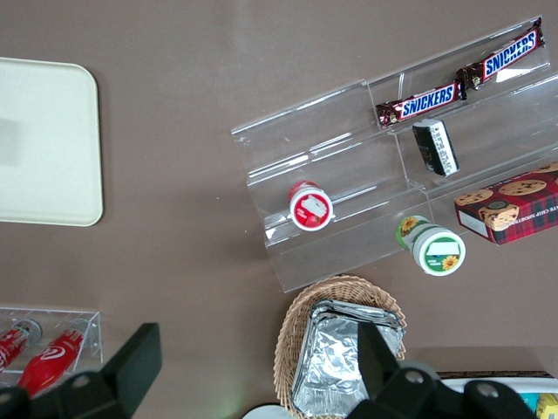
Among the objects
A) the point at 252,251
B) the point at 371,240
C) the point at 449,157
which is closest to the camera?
the point at 449,157

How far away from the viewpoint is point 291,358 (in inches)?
24.78

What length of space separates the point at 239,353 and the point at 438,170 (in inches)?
19.15

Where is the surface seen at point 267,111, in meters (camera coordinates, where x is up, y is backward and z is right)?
(0.154, -0.557, -0.028)

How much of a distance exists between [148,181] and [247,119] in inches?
7.74

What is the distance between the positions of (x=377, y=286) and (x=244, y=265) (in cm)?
24.5

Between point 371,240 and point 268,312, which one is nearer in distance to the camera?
point 371,240

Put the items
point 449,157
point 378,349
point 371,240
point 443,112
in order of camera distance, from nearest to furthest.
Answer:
point 378,349 → point 449,157 → point 371,240 → point 443,112

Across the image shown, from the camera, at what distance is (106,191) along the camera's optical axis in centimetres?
58.5

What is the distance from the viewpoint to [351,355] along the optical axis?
0.569 metres

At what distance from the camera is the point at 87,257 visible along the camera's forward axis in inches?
24.21

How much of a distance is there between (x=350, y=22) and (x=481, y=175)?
325 millimetres

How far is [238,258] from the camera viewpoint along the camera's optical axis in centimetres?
61.9

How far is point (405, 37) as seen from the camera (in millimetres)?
540

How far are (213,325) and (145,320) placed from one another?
12.5 centimetres

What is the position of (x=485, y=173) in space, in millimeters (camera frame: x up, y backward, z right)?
(56, -574, 331)

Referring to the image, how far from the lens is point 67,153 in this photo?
22.42 inches

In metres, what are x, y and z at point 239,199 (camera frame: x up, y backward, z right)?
(0.013, -0.595, -0.077)

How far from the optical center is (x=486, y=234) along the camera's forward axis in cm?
39.7

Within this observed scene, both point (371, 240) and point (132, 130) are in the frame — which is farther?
point (132, 130)

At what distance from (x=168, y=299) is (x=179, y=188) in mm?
210

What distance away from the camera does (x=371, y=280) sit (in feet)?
2.082

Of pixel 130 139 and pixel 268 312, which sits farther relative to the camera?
pixel 268 312
